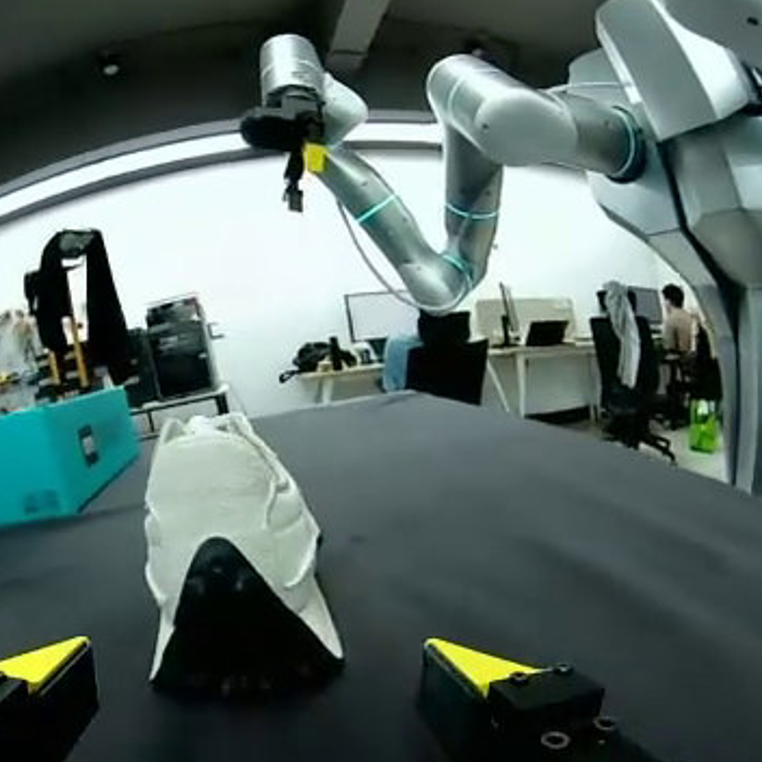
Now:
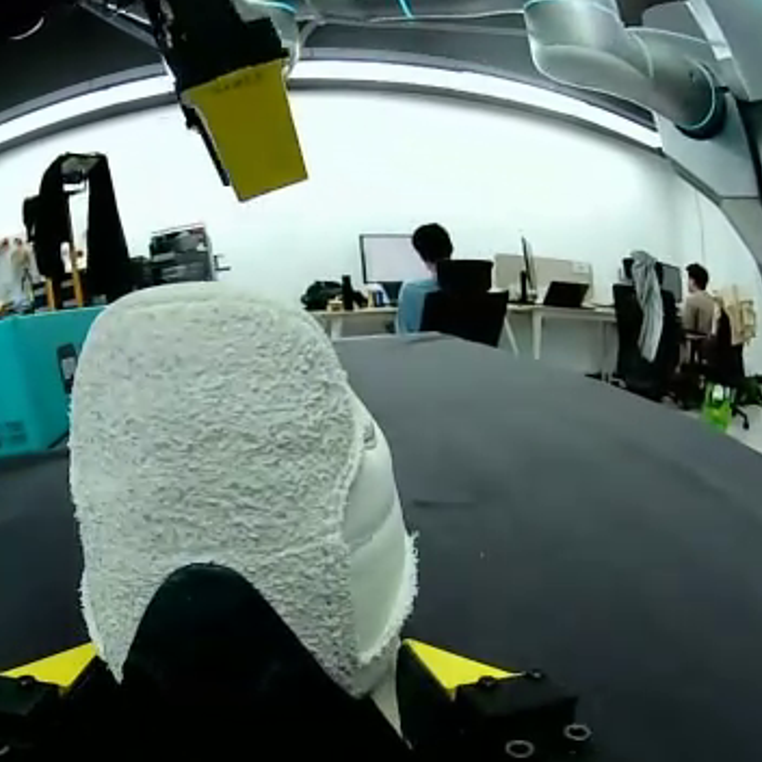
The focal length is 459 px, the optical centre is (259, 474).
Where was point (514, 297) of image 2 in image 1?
[495, 342]
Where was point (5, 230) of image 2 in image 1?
[7, 302]
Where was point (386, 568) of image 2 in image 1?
[284, 555]
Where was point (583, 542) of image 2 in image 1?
[469, 552]
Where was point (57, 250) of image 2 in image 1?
[58, 323]
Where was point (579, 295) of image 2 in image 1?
[560, 331]
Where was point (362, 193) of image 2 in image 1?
[345, 254]
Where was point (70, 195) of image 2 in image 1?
[68, 270]
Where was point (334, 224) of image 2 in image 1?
[319, 287]
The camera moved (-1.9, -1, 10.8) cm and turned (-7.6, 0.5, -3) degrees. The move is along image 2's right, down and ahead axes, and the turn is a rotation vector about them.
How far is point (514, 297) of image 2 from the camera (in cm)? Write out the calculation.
In image 1: (495, 342)
Lens distortion: too large to triangulate
Estimated depth ≈ 279.8 cm
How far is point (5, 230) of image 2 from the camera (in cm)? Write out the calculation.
In image 1: (7, 302)
Lens distortion: too large to triangulate
Estimated depth ≈ 276.7 cm
